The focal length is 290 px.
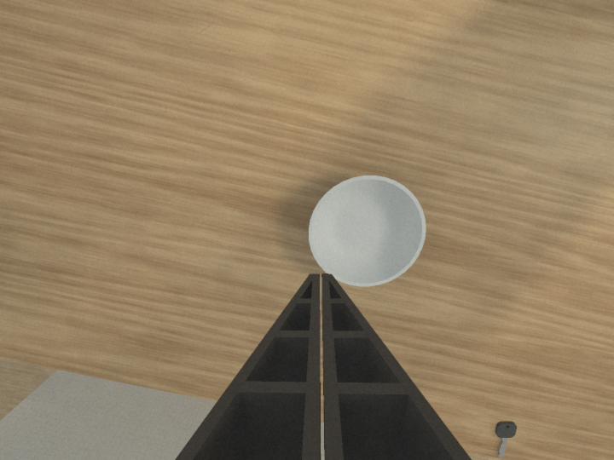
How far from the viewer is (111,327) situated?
0.999 feet

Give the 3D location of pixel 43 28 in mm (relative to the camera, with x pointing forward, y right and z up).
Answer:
(227, -203, 155)

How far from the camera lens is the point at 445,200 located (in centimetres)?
25.5

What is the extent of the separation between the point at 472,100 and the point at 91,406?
779mm

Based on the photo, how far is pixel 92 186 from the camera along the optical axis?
26.2 cm

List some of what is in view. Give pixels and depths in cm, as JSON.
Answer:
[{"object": "key", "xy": [504, 434], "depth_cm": 32.5}, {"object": "bowl", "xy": [367, 231], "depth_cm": 26.1}]

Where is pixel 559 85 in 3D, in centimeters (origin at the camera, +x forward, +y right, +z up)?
(22.7, 19.5, 11.1)

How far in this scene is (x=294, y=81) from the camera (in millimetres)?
232

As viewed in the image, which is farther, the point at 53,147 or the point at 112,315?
the point at 112,315

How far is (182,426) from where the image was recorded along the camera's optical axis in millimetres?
570

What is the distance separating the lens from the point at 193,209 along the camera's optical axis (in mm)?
265

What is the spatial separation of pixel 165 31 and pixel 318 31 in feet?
0.384

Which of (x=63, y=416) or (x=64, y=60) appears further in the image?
(x=63, y=416)

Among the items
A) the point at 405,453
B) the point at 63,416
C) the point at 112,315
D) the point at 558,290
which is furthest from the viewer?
the point at 63,416

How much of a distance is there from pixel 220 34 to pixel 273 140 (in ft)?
0.282

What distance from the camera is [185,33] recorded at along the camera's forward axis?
0.737 feet

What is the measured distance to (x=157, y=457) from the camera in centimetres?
51.1

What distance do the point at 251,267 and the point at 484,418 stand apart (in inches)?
12.02
